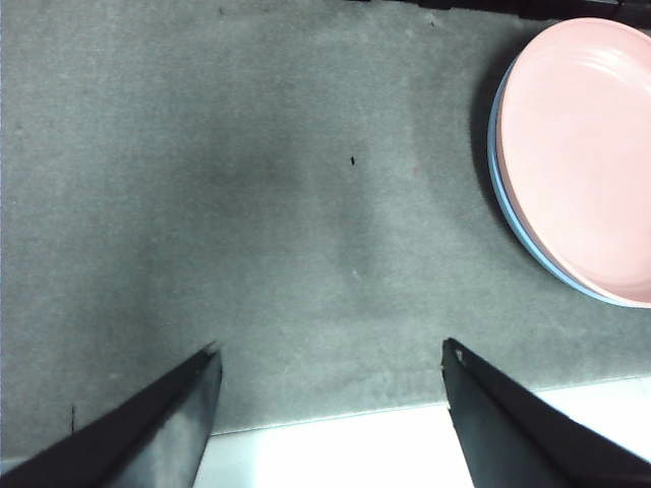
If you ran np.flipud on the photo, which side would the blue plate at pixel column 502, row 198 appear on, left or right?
right
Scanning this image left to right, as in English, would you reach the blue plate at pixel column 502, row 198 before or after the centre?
after
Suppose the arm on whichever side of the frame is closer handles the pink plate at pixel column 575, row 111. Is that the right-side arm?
yes
